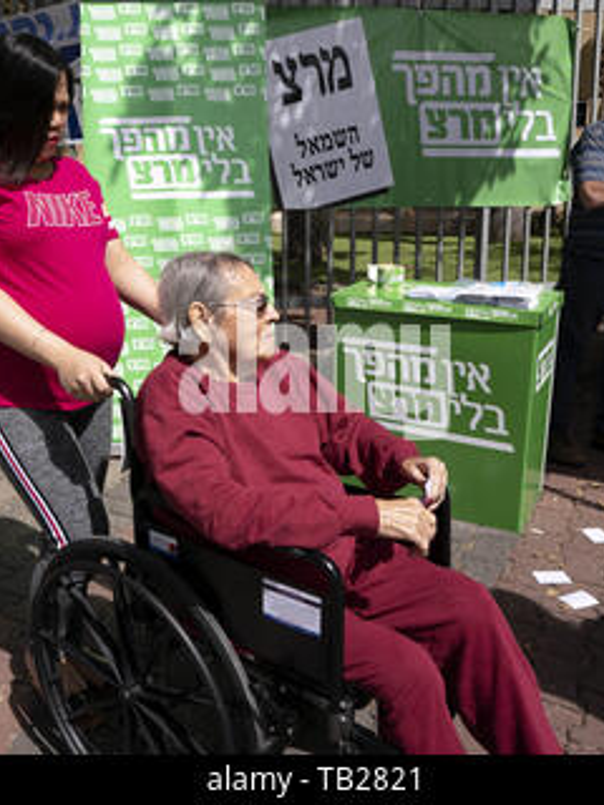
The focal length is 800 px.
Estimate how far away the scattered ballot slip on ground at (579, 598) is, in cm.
326.8
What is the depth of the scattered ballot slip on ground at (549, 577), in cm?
345.5
